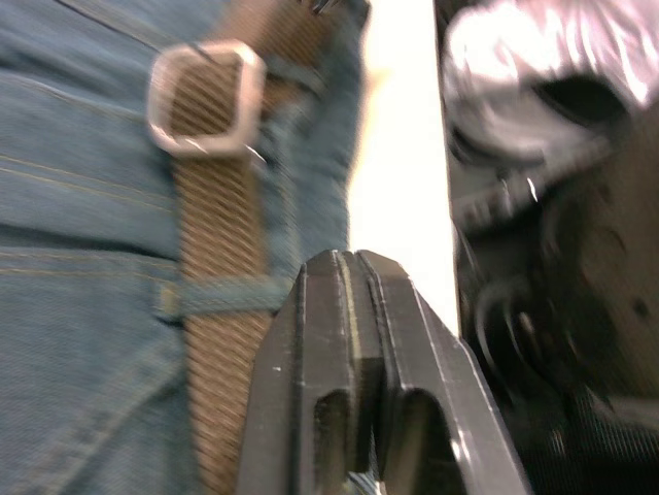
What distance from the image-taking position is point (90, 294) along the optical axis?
0.411 ft

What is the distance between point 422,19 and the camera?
39.9cm

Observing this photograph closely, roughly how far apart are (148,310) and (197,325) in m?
0.016

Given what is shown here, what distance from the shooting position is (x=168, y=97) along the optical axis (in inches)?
6.22

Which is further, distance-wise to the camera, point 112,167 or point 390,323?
point 112,167

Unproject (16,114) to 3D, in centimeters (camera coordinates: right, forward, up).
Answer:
(-10.9, 14.2, 4.6)

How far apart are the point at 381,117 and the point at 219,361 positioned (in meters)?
0.174

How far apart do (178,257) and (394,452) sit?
109mm

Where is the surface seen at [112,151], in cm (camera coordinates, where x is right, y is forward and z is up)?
(-8.0, 15.1, 3.5)

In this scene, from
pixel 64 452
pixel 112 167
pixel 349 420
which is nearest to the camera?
pixel 349 420

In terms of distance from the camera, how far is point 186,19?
20.6 centimetres

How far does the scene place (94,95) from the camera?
0.161 m

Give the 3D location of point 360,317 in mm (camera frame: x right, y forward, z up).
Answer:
(5, 66, -12)

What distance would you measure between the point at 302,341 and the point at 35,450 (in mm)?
95

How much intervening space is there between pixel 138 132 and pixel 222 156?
0.035m

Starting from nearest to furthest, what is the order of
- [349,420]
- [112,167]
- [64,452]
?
1. [349,420]
2. [64,452]
3. [112,167]

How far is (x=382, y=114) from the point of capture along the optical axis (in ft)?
0.808

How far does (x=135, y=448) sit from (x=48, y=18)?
0.581ft

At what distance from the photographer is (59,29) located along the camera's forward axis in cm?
17.3

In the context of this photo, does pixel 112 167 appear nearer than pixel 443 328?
No

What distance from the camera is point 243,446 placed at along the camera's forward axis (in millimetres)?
53

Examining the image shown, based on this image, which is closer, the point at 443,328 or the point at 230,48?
the point at 443,328

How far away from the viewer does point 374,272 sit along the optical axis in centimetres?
7.3
